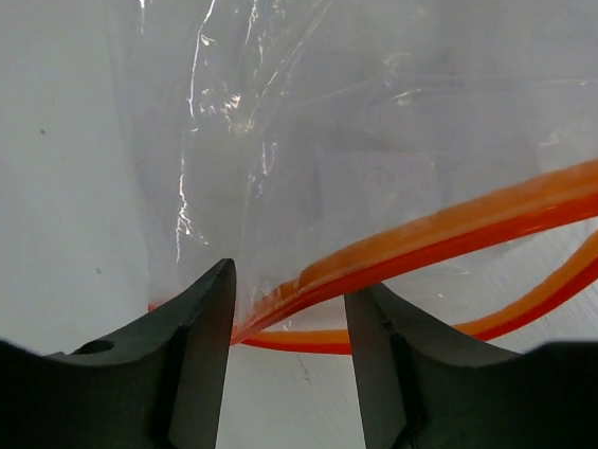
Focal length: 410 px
Estimate the distance from the camera to the spot at pixel 578,97. Measure in mm.
It's 155 millimetres away.

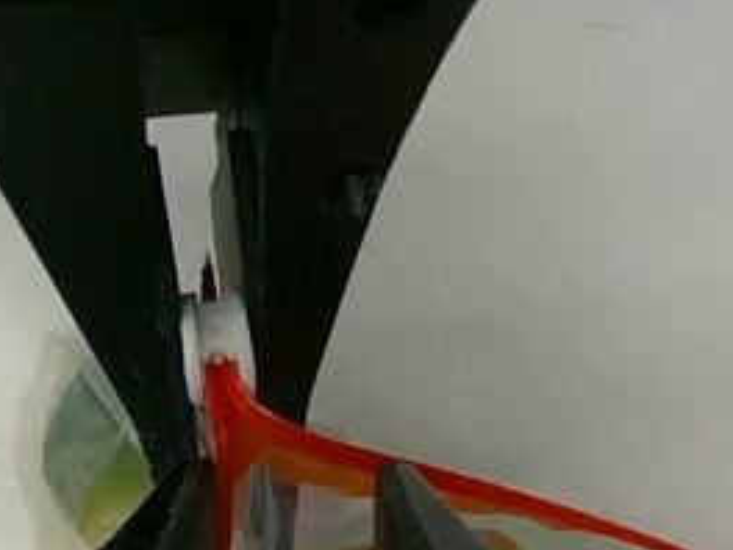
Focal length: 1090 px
Estimate the distance from the camera to the spot at pixel 540,123. Measure in mm.
It's 451 millimetres away.

